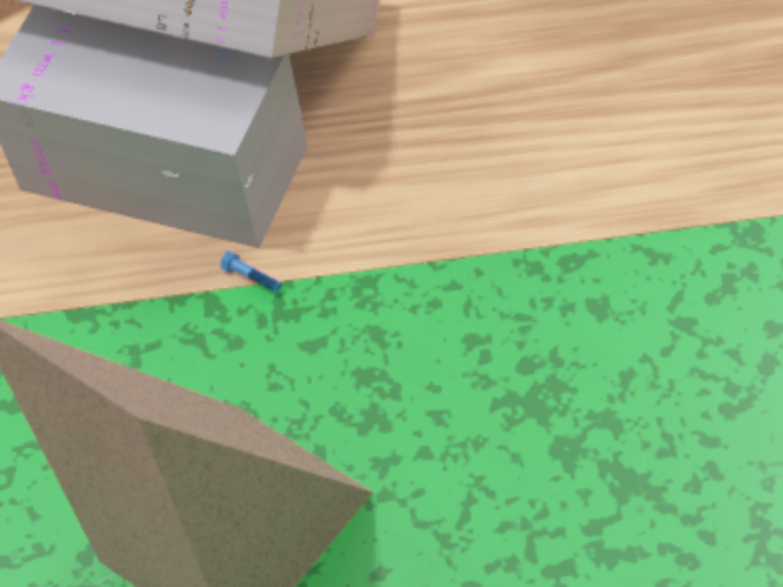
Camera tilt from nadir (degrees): 35
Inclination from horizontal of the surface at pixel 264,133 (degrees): 90
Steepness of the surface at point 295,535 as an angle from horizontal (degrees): 90
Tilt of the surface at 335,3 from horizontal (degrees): 90
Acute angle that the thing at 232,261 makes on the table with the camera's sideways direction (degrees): 35
